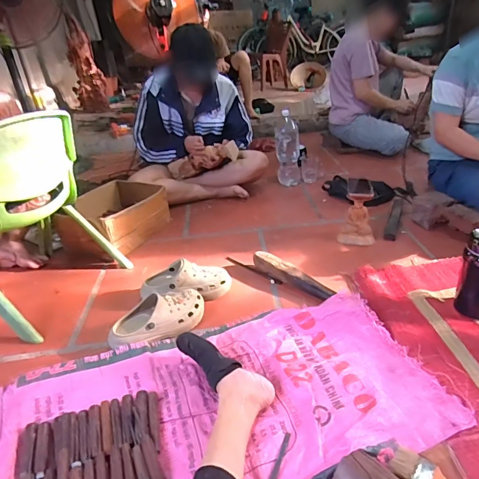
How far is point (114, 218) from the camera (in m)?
1.315
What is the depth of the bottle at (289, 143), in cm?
172.6
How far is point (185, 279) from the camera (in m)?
1.002
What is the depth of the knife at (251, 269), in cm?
118.6
